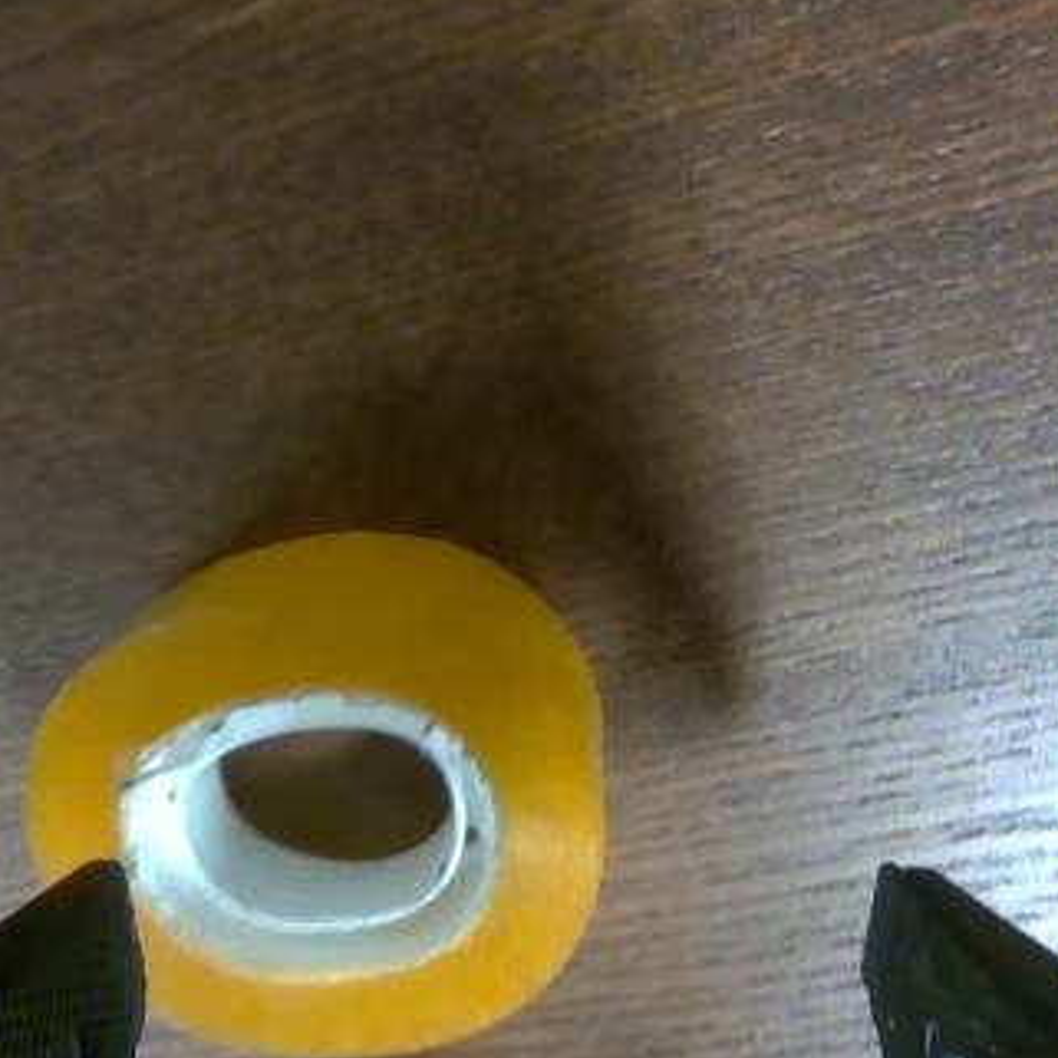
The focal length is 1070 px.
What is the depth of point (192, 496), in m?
0.116
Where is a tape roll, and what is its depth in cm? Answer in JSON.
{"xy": [364, 631], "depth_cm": 9.9}
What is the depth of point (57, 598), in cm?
12.1
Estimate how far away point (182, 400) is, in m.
0.113
